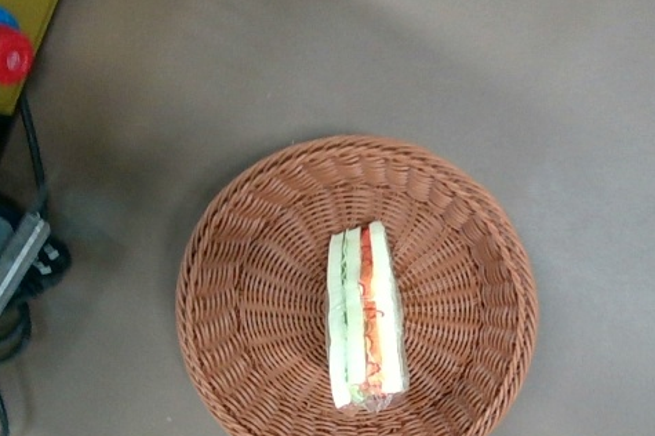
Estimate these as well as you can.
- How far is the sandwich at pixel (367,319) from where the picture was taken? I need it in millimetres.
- 390 millimetres
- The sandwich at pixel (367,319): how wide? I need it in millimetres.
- 55 millimetres
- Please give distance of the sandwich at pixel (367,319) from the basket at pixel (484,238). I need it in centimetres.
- 11.8 centimetres
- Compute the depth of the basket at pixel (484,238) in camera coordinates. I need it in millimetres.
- 427 millimetres
